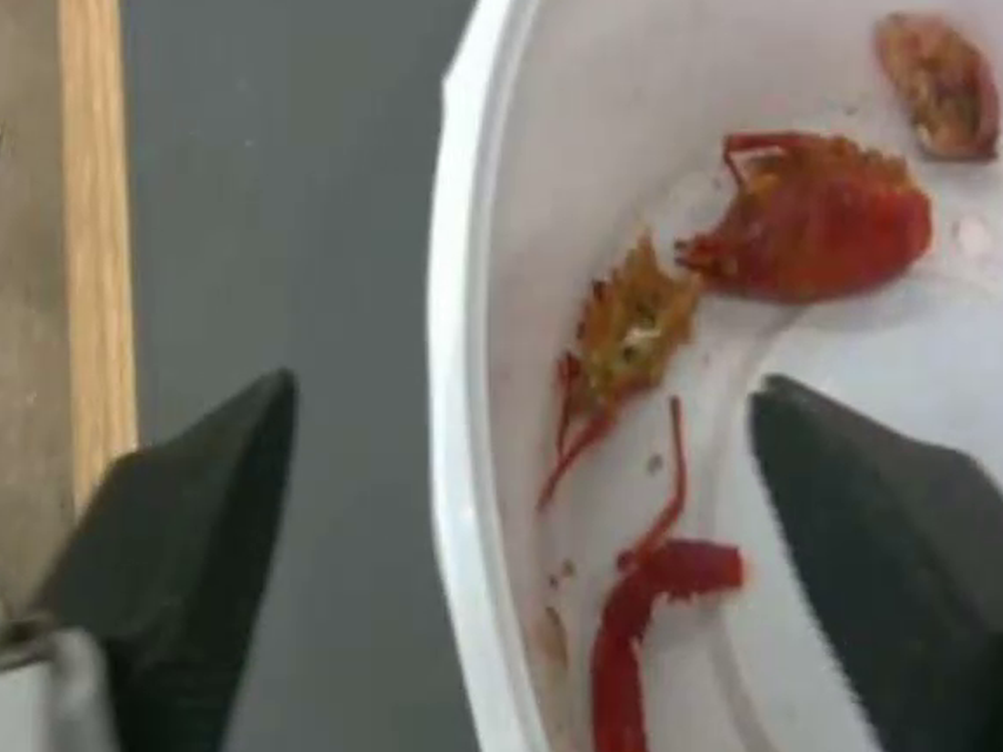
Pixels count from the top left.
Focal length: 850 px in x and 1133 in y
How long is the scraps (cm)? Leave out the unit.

4.6

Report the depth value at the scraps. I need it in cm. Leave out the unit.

19.5

